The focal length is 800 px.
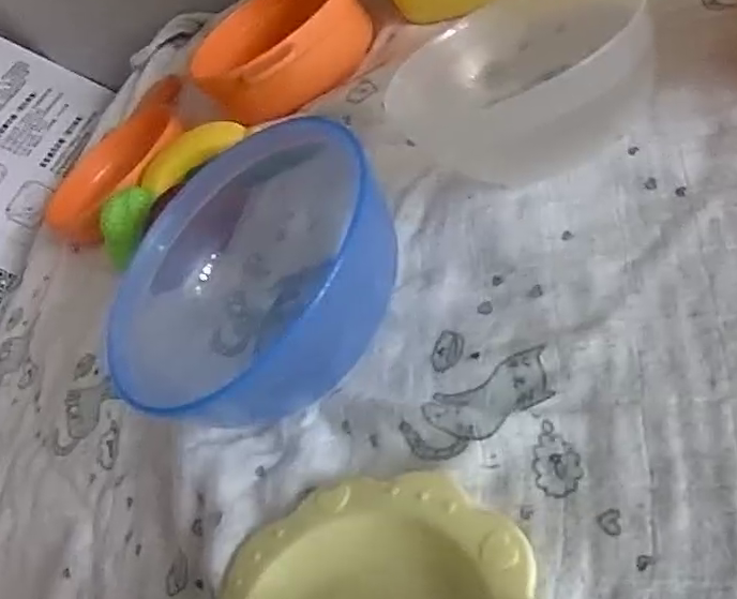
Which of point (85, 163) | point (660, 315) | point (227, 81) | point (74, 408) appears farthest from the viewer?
point (85, 163)

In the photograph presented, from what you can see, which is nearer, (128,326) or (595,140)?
(595,140)

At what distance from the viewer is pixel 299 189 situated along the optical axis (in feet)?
0.936

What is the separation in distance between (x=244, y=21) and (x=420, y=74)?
187mm

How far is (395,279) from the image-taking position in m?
0.234

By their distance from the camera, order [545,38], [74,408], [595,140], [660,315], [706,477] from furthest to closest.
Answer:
1. [74,408]
2. [545,38]
3. [595,140]
4. [660,315]
5. [706,477]

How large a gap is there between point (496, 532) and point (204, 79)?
0.279 meters

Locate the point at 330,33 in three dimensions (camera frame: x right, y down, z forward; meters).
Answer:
(-0.020, -0.124, 0.357)

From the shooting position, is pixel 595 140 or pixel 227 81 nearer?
pixel 595 140

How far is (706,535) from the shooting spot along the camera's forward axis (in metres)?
0.156

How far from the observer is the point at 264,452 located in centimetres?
23.8

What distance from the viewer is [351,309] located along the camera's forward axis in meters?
0.217

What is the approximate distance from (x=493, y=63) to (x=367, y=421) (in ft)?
0.490

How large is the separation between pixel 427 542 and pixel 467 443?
4.3 centimetres

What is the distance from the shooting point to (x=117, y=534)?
26.2cm

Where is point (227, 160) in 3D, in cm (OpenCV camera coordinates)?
(-5.0, -5.0, 27.5)

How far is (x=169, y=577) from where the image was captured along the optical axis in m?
0.234

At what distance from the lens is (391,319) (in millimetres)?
249

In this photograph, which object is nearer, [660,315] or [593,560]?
[593,560]

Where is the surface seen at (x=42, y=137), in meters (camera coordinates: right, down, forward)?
(-0.262, -0.137, 0.595)

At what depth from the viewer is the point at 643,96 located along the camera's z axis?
0.767ft

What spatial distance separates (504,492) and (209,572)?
0.092m

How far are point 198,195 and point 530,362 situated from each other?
13.4cm
